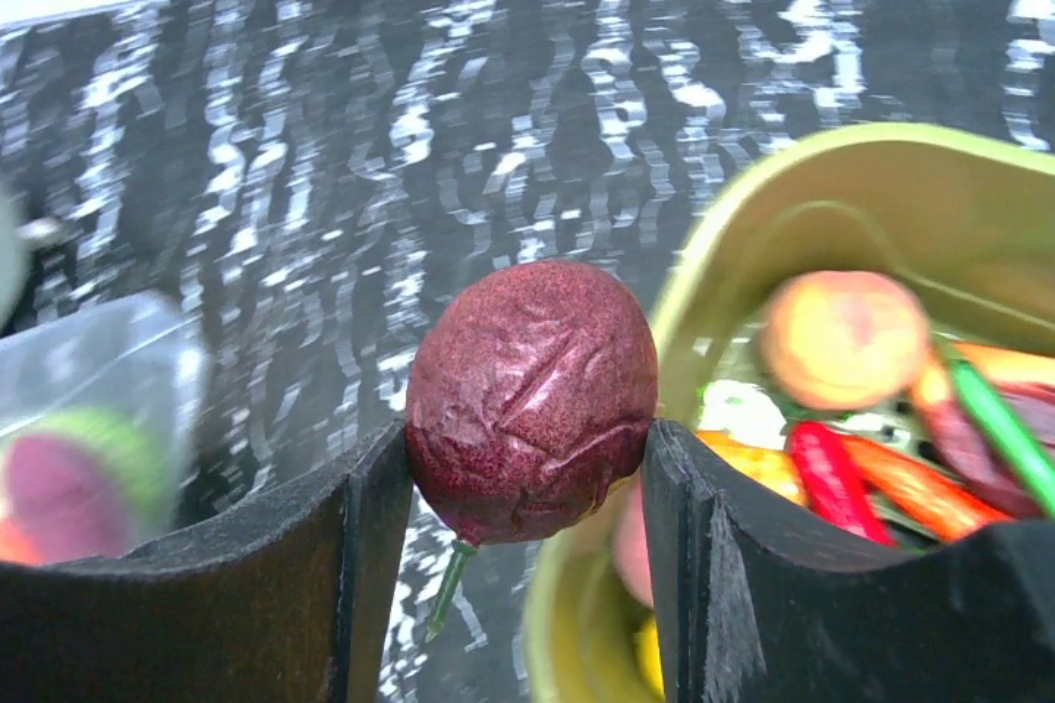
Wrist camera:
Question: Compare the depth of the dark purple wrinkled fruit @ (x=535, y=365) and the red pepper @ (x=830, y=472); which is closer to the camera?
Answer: The dark purple wrinkled fruit sits closer.

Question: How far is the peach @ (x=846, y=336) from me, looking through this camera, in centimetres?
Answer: It's about 30.1 centimetres away.

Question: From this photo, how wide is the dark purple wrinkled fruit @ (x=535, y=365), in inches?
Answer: That'd be about 2.1 inches.

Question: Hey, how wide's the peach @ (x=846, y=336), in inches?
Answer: About 3.1 inches.

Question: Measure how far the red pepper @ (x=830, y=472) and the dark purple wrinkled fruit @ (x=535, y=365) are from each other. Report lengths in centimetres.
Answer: Roughly 25.5 centimetres.

